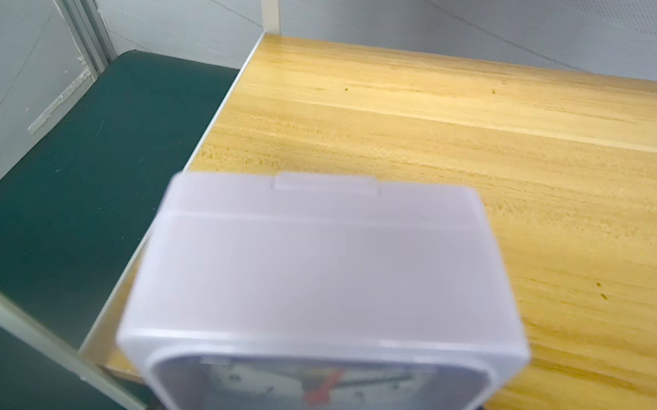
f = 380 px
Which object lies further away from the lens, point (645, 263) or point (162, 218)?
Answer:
point (645, 263)
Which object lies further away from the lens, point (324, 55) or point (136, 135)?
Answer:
point (136, 135)
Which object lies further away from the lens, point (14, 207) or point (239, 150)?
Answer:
point (14, 207)
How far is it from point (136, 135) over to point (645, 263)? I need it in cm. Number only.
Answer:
45.5
